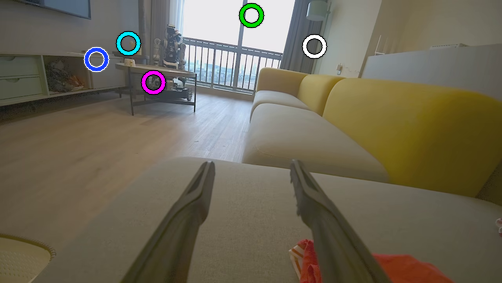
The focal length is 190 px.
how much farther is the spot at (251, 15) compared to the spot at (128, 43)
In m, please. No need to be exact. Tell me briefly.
Around 0.7 m deeper.

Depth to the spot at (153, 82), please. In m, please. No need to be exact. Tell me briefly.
Roughly 2.8 m.

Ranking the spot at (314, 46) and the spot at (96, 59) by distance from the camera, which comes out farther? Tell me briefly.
The spot at (314, 46) is farther.

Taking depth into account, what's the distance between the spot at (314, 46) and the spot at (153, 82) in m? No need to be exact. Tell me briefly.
Somewhere around 2.8 m.

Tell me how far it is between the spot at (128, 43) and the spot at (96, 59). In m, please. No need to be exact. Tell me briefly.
About 1.1 m apart.

